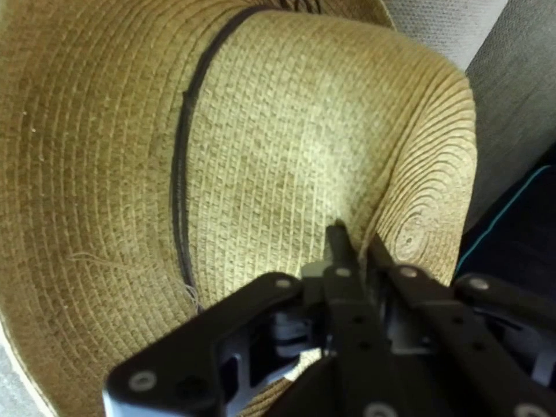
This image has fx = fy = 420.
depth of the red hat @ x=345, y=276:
Not in frame.
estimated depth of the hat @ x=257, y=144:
6.9 in.
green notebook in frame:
No.
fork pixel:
Can't see any fork.
